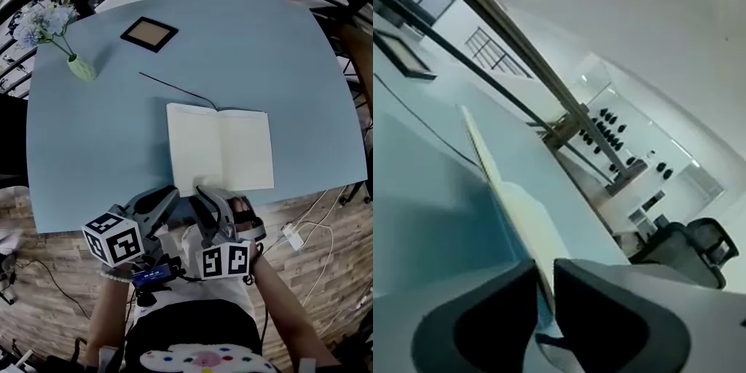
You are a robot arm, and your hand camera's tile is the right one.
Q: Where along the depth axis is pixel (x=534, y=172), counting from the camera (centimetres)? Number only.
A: 56.3
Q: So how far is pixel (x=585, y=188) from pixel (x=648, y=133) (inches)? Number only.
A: 152.4
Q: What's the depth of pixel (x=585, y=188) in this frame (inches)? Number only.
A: 45.8
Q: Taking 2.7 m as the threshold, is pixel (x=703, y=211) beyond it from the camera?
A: yep
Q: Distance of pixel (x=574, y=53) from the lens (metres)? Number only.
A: 3.736
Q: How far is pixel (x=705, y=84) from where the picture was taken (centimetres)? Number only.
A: 232.8
